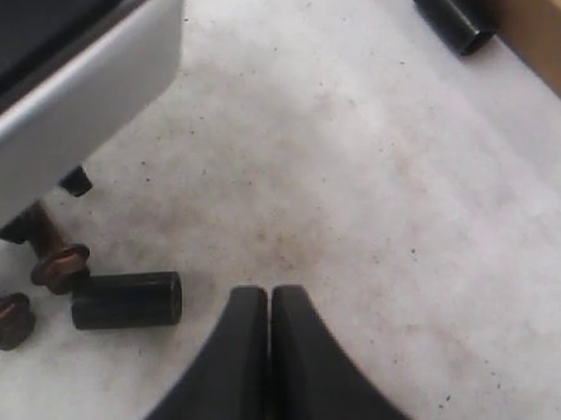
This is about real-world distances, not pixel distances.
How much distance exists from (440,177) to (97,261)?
13.1cm

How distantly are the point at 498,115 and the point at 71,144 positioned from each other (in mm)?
192

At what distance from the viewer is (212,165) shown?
23.7 centimetres

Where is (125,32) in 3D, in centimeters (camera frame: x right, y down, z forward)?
(-2.0, -2.3, 8.0)

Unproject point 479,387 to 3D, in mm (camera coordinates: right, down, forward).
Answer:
(66, 58, 213)

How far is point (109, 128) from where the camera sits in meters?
0.094

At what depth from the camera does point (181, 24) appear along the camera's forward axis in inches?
3.60

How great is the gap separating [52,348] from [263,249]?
0.265 feet

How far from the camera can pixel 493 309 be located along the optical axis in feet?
0.720

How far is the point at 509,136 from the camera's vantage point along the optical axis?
0.237 metres

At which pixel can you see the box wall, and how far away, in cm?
[521,23], 22.9 cm

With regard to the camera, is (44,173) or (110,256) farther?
(110,256)

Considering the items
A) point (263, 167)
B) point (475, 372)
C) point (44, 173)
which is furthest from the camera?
point (263, 167)

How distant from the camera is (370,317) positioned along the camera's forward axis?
220 millimetres

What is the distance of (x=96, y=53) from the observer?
0.078 meters

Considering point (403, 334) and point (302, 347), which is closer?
point (302, 347)

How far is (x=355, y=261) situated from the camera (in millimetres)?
225

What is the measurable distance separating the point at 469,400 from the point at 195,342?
0.306ft
